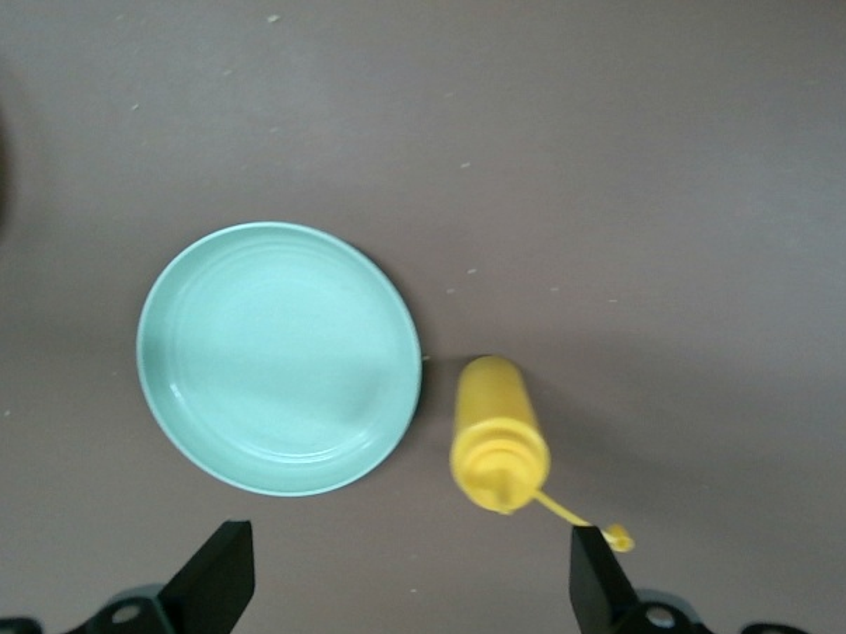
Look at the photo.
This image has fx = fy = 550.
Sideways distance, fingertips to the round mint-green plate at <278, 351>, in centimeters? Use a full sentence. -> Compared with the fingertips, the round mint-green plate at <278, 351> sits off to the side by 11.5 cm left.
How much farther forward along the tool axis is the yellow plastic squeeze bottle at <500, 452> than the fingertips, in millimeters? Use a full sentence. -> The axial distance from the jaws to the yellow plastic squeeze bottle at <500, 452> is 97 mm.
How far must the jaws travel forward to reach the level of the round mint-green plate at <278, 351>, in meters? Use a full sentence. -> Looking down the gripper's axis, the fingertips are behind the round mint-green plate at <278, 351> by 0.239 m.
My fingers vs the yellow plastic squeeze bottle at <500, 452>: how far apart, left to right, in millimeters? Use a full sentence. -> The TCP must translate sideways to align with the yellow plastic squeeze bottle at <500, 452>, by 34 mm right.
